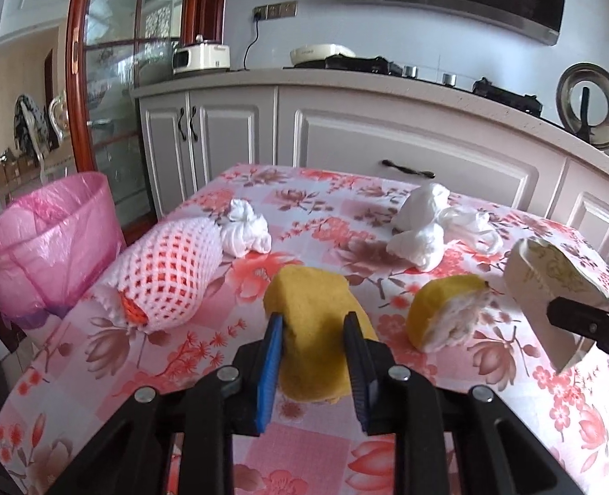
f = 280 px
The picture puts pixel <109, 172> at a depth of 44.3 inches.
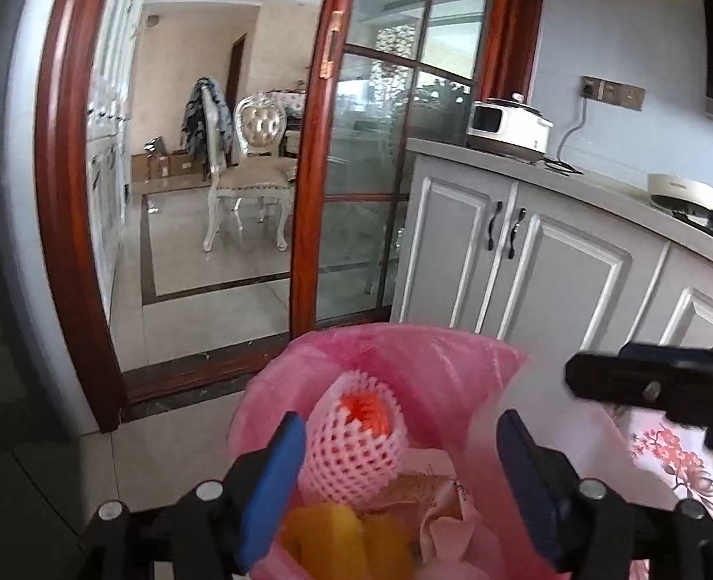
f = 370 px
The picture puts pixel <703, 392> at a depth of 2.6 inches.
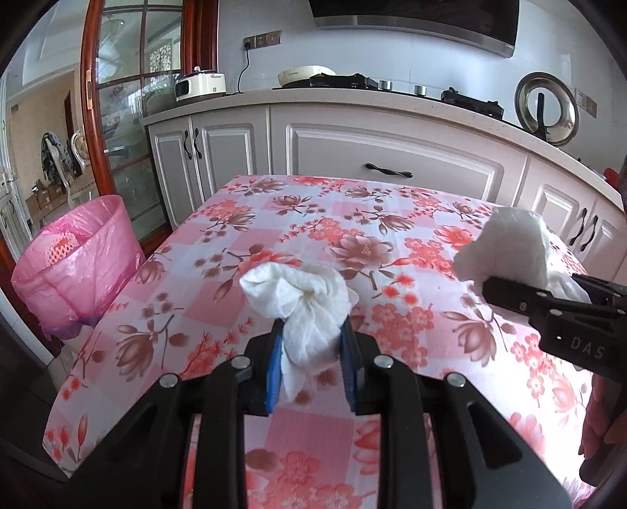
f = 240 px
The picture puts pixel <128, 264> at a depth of 10.3 inches.
